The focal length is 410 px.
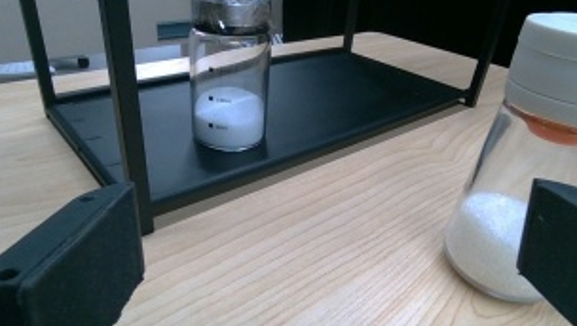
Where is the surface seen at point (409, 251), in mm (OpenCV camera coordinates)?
(85, 63, 291)

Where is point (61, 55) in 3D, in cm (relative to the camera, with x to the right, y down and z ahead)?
(-86.6, -40.9, 157.3)

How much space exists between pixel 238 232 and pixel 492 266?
168 mm

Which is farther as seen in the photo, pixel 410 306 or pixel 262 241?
pixel 262 241

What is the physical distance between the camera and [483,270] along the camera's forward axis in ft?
0.830

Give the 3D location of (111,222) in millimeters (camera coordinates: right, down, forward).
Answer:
(-36, 12, 83)

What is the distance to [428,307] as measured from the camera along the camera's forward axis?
24.6cm

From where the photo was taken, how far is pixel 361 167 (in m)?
0.386

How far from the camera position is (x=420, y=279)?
26.7cm

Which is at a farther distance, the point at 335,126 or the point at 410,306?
the point at 335,126

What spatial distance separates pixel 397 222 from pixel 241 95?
6.51 inches

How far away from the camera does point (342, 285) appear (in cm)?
25.9

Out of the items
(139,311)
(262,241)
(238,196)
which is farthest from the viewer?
(238,196)

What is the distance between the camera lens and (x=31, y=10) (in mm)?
385

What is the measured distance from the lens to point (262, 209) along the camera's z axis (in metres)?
0.323

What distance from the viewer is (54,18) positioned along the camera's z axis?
1.490 metres

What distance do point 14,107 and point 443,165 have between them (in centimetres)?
46.6

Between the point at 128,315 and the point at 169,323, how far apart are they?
24 mm

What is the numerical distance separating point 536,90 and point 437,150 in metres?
0.225

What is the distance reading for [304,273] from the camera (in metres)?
0.265

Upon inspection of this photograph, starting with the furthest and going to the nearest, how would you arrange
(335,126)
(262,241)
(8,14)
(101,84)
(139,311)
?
(8,14), (101,84), (335,126), (262,241), (139,311)

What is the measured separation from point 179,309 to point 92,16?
163.2 cm

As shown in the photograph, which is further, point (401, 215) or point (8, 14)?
point (8, 14)
